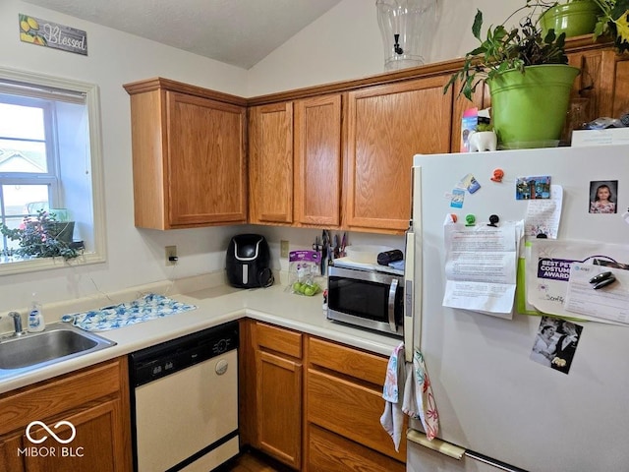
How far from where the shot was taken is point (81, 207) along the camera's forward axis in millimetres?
2168

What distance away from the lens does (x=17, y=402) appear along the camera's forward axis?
1419 millimetres

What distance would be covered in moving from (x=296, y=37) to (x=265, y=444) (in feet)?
7.99

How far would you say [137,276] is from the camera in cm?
237

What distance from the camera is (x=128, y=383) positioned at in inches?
68.4

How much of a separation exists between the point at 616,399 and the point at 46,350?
219 cm

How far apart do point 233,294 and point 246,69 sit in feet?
5.16

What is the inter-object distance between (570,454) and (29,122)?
2.60 metres

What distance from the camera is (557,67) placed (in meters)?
1.27

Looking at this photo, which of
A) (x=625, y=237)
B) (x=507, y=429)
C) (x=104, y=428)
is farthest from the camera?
(x=104, y=428)

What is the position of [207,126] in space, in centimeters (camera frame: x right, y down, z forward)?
(-61, -63, 235)

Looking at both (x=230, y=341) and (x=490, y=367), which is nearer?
(x=490, y=367)

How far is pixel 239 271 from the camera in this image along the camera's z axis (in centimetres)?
267

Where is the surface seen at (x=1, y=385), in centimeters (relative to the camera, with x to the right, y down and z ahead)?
(-104, 50, 136)

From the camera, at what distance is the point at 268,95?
8.01ft

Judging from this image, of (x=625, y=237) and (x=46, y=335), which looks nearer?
(x=625, y=237)

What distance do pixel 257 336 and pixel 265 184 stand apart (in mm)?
921

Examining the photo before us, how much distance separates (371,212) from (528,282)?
3.21 feet

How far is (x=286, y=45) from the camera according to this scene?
2666 mm

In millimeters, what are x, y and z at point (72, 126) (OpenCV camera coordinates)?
(-1253, -567, 2119)

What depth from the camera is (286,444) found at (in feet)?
7.01

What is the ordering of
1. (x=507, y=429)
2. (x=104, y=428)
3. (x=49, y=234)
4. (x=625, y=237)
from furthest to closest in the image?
1. (x=49, y=234)
2. (x=104, y=428)
3. (x=507, y=429)
4. (x=625, y=237)
